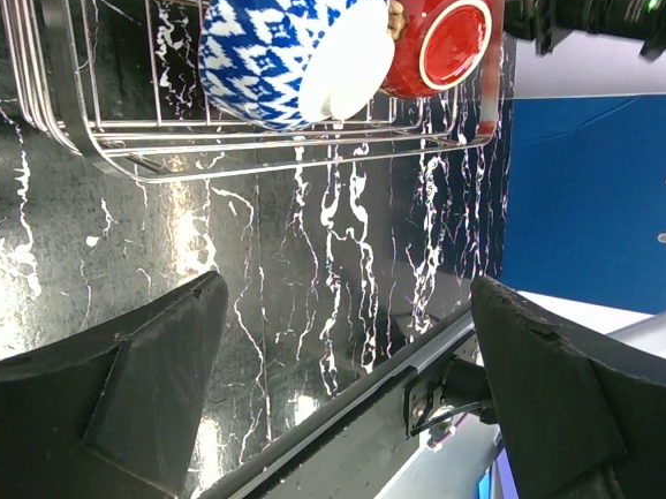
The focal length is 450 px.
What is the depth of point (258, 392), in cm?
34.7
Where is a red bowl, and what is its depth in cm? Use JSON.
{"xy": [440, 21], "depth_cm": 26.7}
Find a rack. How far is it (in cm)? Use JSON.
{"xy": [205, 144], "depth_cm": 28.0}
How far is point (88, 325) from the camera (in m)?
0.24
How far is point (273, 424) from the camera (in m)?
0.36
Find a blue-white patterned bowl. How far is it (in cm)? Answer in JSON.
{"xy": [297, 46], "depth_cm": 19.3}
